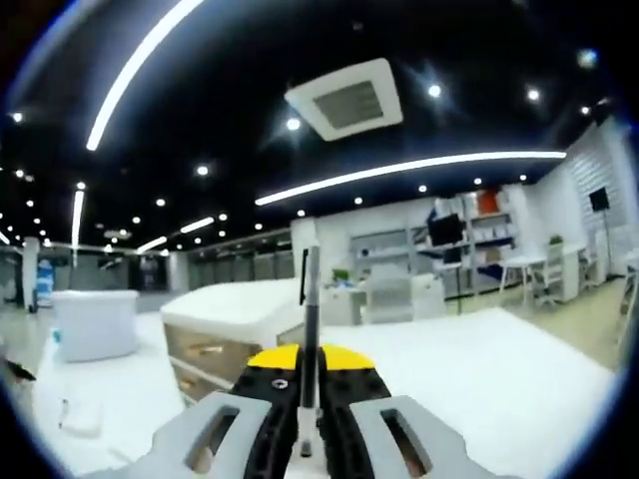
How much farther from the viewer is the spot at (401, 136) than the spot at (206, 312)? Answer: 2.3 meters.
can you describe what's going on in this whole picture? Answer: it's a wide fisheye view of a big, bright indoor space with a black ceiling, seen from just behind a gripper. the gripper is holding a slim grey pen-like thing upright over a white table, with a small drawer unit and a white bin-like box nearby. further back there are desks, chairs and shelves along the wall.
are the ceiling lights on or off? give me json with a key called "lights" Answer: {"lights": "on"}
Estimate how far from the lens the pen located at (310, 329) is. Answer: 0.1 meters.
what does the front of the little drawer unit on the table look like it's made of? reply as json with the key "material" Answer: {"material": "wood or wood-look board"}
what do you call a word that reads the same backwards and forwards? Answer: a palindrome
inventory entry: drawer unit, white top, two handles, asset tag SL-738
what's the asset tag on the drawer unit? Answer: it's SL-738
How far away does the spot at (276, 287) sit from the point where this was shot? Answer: 0.3 meters.
